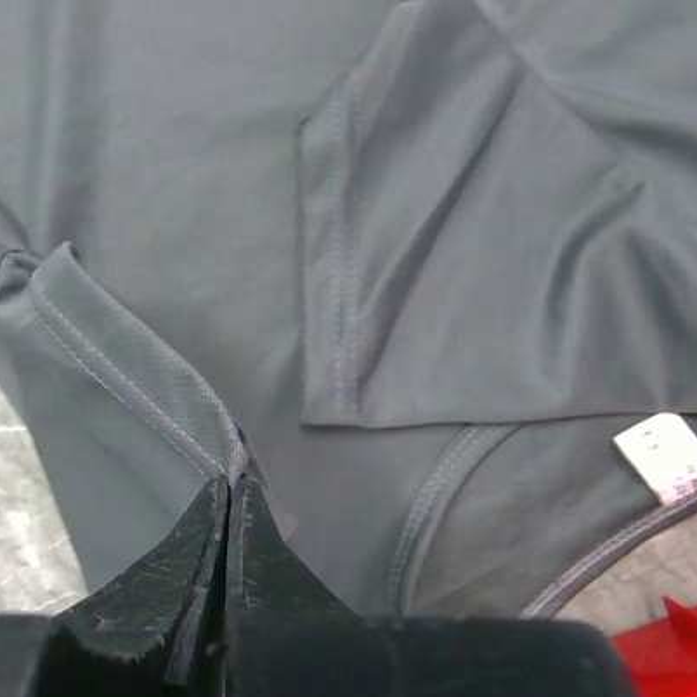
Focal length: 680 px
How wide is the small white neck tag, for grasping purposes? Approx. 1.2 inches
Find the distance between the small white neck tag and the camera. Approx. 9.3 inches
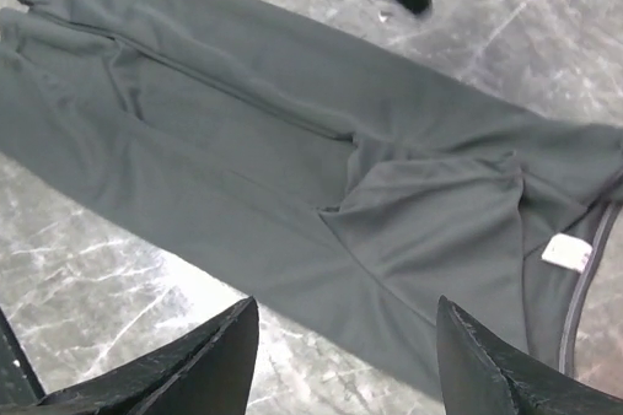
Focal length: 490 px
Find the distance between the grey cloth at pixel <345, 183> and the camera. Approx. 15.3 inches
